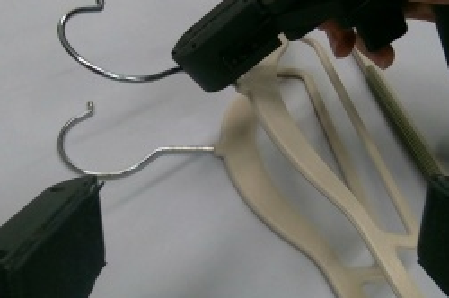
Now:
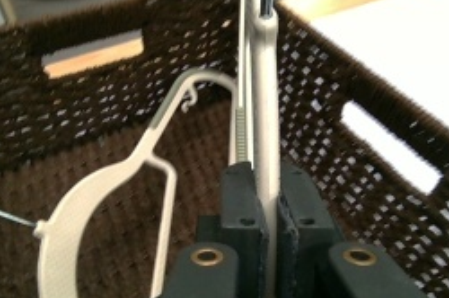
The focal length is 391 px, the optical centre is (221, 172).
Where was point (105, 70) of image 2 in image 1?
out of view
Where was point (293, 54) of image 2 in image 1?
out of view
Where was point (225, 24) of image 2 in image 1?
out of view
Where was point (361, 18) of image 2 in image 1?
out of view
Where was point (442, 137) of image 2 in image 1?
out of view
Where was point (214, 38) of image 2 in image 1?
out of view
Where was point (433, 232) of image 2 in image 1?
out of view
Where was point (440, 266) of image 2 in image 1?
out of view
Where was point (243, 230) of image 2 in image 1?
on the gripper
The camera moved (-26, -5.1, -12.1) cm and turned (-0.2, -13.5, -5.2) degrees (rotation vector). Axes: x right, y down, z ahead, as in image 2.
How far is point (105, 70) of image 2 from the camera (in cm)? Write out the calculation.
Match in image 1: out of view, so can't triangulate
Depth by eye ≈ 31.3 cm
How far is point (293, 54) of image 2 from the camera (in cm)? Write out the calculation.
Match in image 1: out of view, so can't triangulate
Depth by eye ≈ 29.1 cm
